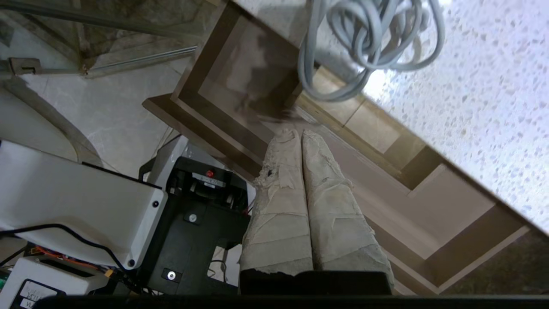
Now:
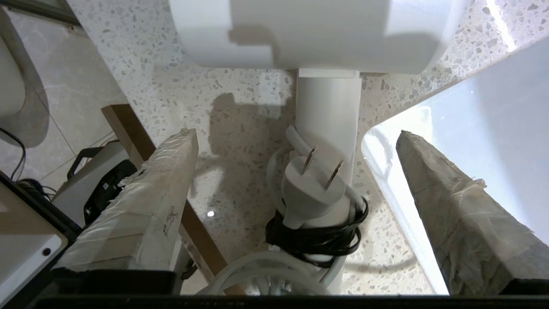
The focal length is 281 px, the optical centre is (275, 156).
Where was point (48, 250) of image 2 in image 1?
[156, 202]
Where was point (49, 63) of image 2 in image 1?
[81, 114]
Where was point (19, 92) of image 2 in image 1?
[70, 150]
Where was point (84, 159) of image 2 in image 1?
[145, 175]
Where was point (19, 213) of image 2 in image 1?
[121, 181]
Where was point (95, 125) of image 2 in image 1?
[139, 150]
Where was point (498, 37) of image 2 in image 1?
out of view
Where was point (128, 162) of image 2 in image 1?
[182, 158]
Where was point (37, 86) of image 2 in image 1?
[81, 138]
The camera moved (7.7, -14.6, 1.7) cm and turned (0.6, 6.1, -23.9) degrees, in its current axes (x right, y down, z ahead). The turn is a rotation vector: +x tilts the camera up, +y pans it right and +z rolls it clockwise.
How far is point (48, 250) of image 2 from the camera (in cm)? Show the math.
Same point in image 1: (156, 202)
Lens distortion: small
Without the rotation = (156, 202) rotated by (-0.6, -6.1, 23.9) degrees = (110, 146)
Shift in y = 146 - 250 = -104 px
Pixels from centre = 146 - 156 = -10 px
Depth = (focal length × move down - pixels from centre × move ahead) / shift = (281 × (-14.6) - (-10) × 1.7) / (-104) = (-4102.6 - (-17)) / (-104) = -4085.6 / (-104) = 39.3 cm
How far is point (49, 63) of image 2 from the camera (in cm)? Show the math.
Same point in image 1: (81, 114)
Lens distortion: small
Without the rotation = (81, 114) rotated by (-0.6, -6.1, 23.9) degrees = (72, 27)
Shift in y = 27 - 63 = -36 px
Pixels from centre = 27 - 156 = -129 px
Depth = (focal length × move down - pixels from centre × move ahead) / shift = (281 × (-14.6) - (-129) × 1.7) / (-36) = (-4102.6 - (-219.3)) / (-36) = -3883.3 / (-36) = 107.9 cm
